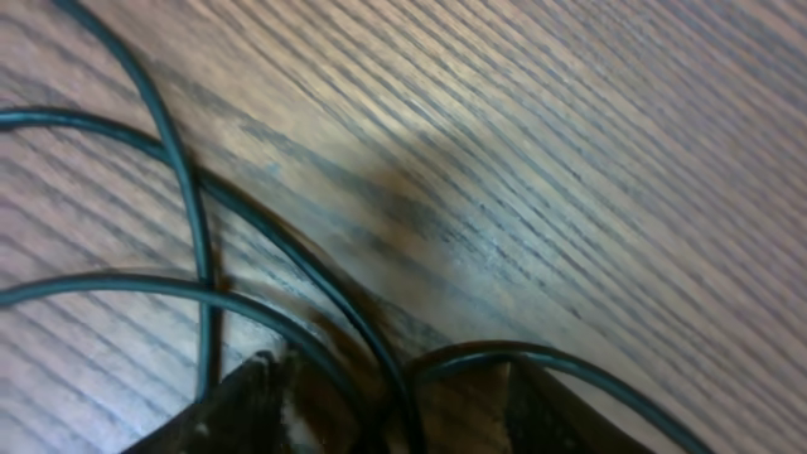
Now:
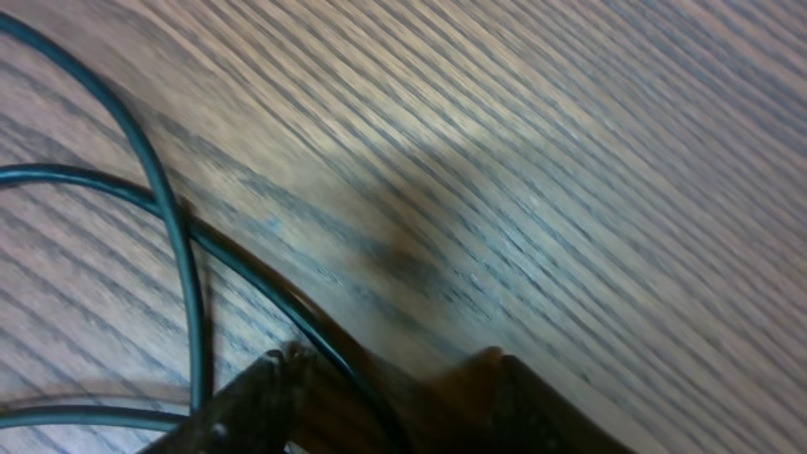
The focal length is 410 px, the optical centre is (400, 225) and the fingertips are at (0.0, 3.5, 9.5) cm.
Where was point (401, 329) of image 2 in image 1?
[398, 268]
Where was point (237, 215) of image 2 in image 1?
[237, 160]
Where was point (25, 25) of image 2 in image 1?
out of view
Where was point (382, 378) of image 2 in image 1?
[381, 314]
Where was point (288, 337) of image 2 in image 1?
[289, 280]
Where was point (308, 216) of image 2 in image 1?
[307, 160]
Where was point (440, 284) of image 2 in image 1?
[437, 225]
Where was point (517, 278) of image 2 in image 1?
[511, 218]
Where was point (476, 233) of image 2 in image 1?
[471, 176]
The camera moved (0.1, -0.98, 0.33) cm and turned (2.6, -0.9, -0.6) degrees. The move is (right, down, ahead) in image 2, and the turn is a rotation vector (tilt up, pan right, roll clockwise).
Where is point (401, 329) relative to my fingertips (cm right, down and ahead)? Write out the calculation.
Same point in image 1: (398, 268)
Lens distortion: small
Corrected for the turn = (398, 268) rotated by (-2.6, 0.9, 0.6) degrees = (404, 287)
Shift in y = 287 − 329 = -42 px
Pixels from centre = 287 − 225 = 62 px
Depth = (focal length × move down − pixels from centre × move ahead) ÷ shift = (410 × (-0.98) − 62 × 0.33) ÷ (-42) = (-401.8 − 20.46) ÷ (-42) = -422.26 ÷ (-42) = 10.1 cm
Right of the camera = (x − centre x) × depth ÷ focal length = (401 − 400) × 10.1 ÷ 410 = 0.0 cm
Down from the camera = (y − centre y) × depth ÷ focal length = (329 − 225) × 10.1 ÷ 410 = 2.6 cm
From the fingertips = (right, down, depth) − fingertips = (0.0, 2.6, 10.1) − (0.0, 3.5, 9.5) = (0.0, -0.9, 0.6) cm
Between the fingers? maybe
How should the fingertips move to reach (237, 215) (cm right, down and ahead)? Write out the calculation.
Same point in image 1: (237, 160)
Lens distortion: small
Corrected for the turn = (237, 160) rotated by (-2.6, 0.9, 0.6) degrees = (246, 178)
Shift in y = 178 − 215 = -37 px
Pixels from centre = 178 − 225 = -47 px
Depth = (focal length × move down − pixels from centre × move ahead) ÷ shift = (410 × (-0.98) − (-47) × 0.33) ÷ (-37) = (-401.8 − (-15.51)) ÷ (-37) = -386.29 ÷ (-37) = 10.4 cm
Right of the camera = (x − centre x) × depth ÷ focal length = (237 − 400) × 10.4 ÷ 410 = -4.1 cm
Down from the camera = (y − centre y) × depth ÷ focal length = (215 − 225) × 10.4 ÷ 410 = -0.3 cm
From the fingertips = (right, down, depth) − fingertips = (-4.1, -0.3, 10.4) − (0.0, 3.5, 9.5) = (-4.1, -3.8, 0.9) cm
Between the fingers? no
